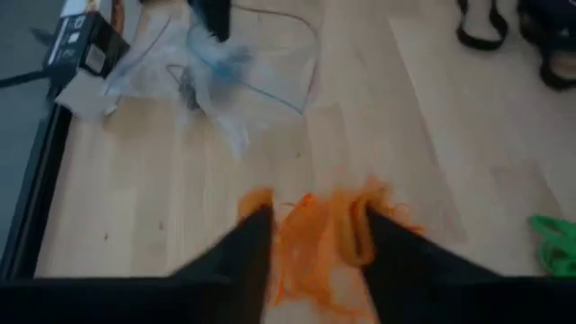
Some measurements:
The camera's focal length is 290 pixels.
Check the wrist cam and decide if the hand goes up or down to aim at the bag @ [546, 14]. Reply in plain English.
Per the wrist feed, pointing the jaws at the bag @ [546, 14] needs a move up.
